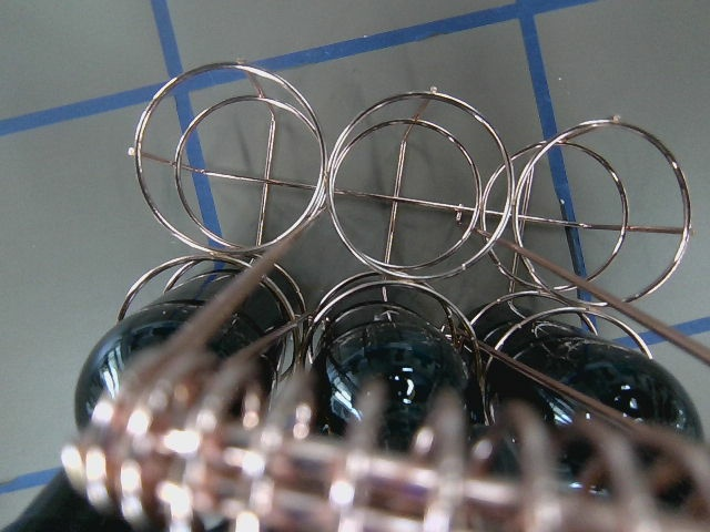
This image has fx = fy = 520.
**Along the viewing direction, how far away is the spot at pixel <82, 467>? A rough figure will do.**
13 cm.

**how far away is the spot at pixel <53, 161> from the spot at pixel <64, 353>
A rough figure will do.**
13 cm.

**How far is the spot at pixel <511, 247> located from the spot at pixel <574, 85>? A rough figure will do.**
11 cm.

**What's the z-distance of the spot at pixel <574, 85> from the camera? A rough figure will do.**
34 cm.

